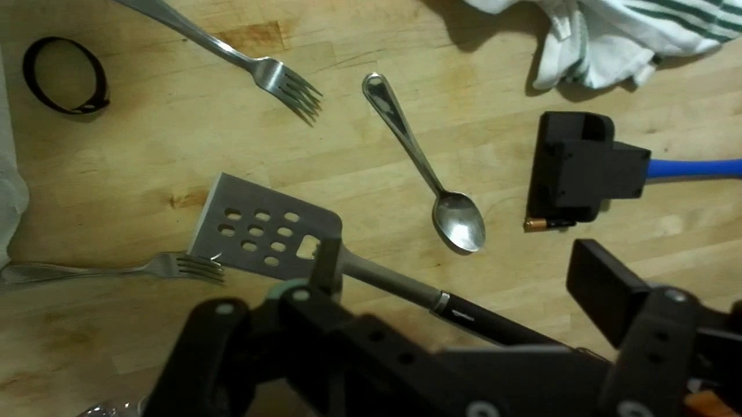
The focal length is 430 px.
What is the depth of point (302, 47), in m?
0.363
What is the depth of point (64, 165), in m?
0.378
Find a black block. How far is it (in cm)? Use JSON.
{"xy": [585, 168], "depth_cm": 37.3}
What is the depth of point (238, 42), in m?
0.357
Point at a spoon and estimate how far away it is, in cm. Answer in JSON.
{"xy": [429, 175], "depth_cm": 40.1}
